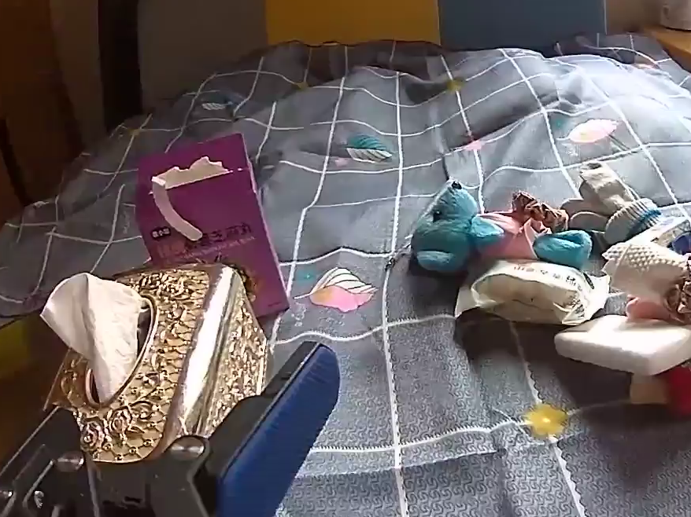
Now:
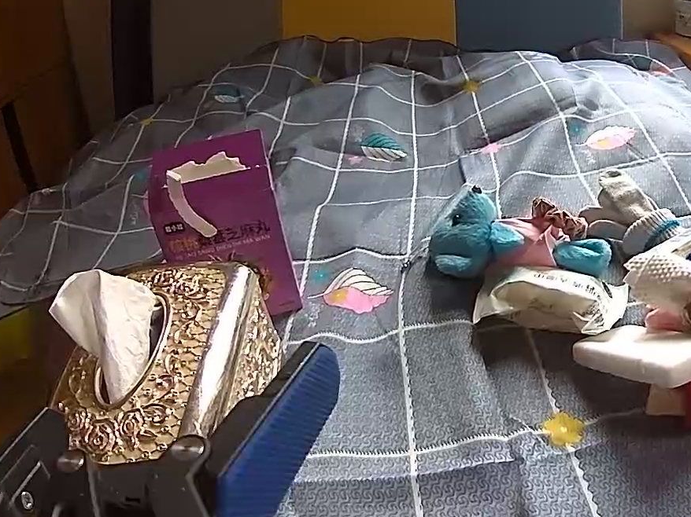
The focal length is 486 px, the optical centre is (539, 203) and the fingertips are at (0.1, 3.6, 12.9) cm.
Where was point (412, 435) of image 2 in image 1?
[396, 429]
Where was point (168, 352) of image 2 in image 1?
[154, 351]
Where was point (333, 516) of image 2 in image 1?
[319, 511]
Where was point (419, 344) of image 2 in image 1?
[403, 340]
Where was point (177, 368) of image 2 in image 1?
[163, 367]
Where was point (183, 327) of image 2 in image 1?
[169, 327]
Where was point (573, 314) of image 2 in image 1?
[554, 306]
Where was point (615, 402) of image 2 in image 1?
[599, 393]
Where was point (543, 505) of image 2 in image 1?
[525, 496]
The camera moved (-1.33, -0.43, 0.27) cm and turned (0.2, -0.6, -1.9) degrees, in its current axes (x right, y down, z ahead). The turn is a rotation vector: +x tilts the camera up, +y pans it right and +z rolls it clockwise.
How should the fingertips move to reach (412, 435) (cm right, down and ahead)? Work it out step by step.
Same point in image 1: (396, 429)
Lens distortion: too large to triangulate
Estimated depth ~ 28.2 cm
Right of the camera ~ -8.3 cm
Down from the camera ~ 15.1 cm
Offset = (right, down, depth) - fingertips = (-8.3, 15.1, 28.2) - (0.1, 3.6, 12.9) = (-8.4, 11.5, 15.3) cm
Between the fingers? no
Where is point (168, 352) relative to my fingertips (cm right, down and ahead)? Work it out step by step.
Same point in image 1: (154, 351)
Lens distortion: large, but it has little effect on this depth
Without the rotation = (154, 351) rotated by (-0.2, 0.6, 1.9) degrees = (157, 339)
Shift in y = 339 - 352 = -13 px
Pixels from centre = 339 - 203 = 136 px
Depth = (focal length * move down - pixels from centre * move ahead) / shift = (486 * (-0.43) - 136 * 0.27) / (-13) = (-208.98 - 36.72) / (-13) = -245.7 / (-13) = 18.9 cm
Right of the camera ~ -19.4 cm
Down from the camera ~ 7.8 cm
Offset = (right, down, depth) - fingertips = (-19.4, 7.8, 18.9) - (0.1, 3.6, 12.9) = (-19.5, 4.2, 6.0) cm
Between the fingers? no
